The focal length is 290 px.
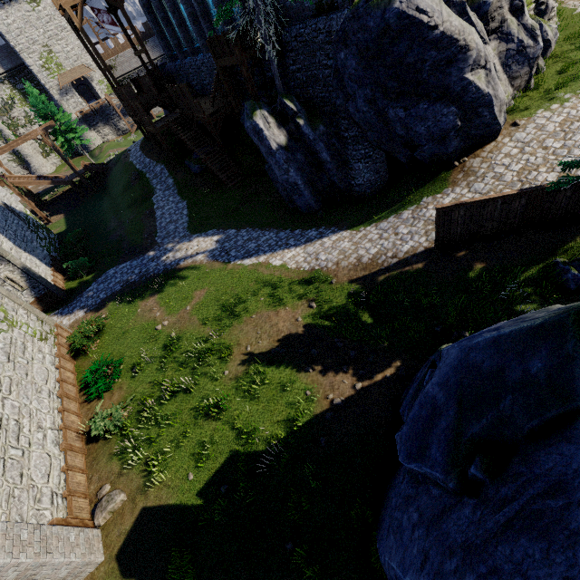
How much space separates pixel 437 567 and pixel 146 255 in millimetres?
22736

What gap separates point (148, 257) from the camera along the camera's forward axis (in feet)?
70.2

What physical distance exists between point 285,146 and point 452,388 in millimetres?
14831

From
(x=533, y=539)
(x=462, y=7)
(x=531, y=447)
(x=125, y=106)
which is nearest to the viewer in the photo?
(x=533, y=539)

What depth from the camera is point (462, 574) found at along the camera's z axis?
373 cm

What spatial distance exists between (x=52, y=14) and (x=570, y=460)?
234 feet

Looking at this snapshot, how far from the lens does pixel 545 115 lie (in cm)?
1225

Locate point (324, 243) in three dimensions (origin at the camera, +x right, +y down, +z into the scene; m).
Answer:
(1.88, -2.51, 15.62)

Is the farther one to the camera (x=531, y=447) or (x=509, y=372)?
(x=509, y=372)

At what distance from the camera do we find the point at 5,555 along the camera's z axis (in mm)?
7039

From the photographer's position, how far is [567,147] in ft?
36.5

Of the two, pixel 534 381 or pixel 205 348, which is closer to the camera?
pixel 534 381

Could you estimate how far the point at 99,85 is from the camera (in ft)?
165

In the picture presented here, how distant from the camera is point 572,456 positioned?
11.4 ft

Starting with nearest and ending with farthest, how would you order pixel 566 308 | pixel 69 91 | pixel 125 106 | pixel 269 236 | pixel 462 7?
pixel 566 308, pixel 462 7, pixel 269 236, pixel 125 106, pixel 69 91

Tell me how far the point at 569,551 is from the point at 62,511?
1329 cm

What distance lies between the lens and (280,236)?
17672mm

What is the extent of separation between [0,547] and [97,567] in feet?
10.7

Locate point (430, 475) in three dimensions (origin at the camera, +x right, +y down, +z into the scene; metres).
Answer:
(2.73, 3.59, 5.61)

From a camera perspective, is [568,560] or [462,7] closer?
[568,560]

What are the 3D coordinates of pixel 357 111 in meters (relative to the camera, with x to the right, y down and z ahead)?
(3.06, -8.10, 13.12)

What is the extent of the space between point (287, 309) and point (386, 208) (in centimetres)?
731

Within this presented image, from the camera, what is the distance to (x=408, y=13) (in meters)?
9.55
